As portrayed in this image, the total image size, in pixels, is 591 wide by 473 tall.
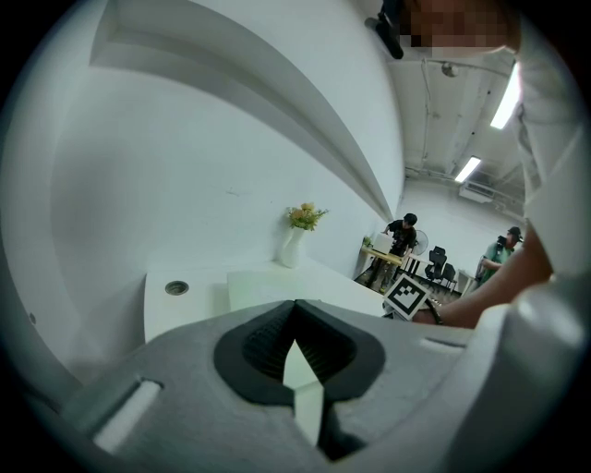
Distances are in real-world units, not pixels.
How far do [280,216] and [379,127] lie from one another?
1.18m

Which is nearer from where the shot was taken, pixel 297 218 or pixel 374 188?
pixel 297 218

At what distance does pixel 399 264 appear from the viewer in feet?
5.53

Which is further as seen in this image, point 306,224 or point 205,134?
point 306,224

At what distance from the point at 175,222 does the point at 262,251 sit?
389mm

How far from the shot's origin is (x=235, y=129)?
38.3cm

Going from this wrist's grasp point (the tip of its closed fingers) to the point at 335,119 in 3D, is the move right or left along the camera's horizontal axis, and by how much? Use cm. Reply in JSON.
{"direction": "right", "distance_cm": 17.3}

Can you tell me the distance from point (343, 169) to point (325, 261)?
78.3cm

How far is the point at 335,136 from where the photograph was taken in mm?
662

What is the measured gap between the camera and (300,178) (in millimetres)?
681

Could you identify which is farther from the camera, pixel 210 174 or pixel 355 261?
pixel 355 261

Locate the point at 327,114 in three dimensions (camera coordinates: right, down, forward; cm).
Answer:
(13.8, -53.7, 49.2)

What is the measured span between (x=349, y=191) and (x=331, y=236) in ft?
1.40

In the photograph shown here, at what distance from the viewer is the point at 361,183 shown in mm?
1296

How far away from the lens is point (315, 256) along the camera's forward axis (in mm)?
1049

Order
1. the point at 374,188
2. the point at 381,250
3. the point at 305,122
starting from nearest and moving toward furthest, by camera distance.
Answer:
1. the point at 305,122
2. the point at 374,188
3. the point at 381,250

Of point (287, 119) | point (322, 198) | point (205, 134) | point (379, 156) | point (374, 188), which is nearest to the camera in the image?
point (205, 134)

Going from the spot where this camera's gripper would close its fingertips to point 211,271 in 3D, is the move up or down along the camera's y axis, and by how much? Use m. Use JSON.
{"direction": "down", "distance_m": 0.078}

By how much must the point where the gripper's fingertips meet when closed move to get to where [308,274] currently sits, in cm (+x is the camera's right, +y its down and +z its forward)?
(5.5, 13.8, 55.8)

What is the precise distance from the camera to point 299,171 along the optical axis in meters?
0.66

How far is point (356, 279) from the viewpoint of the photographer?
2.71m

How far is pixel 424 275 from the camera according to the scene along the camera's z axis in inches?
139.67

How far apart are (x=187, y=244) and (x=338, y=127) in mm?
823

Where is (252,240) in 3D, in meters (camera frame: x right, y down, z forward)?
(-0.190, 0.021, 0.595)

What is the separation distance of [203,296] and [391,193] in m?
2.73

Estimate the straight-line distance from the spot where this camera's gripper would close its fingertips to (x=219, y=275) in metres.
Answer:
0.46

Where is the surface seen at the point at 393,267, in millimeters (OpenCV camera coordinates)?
(2099, 679, 2606)
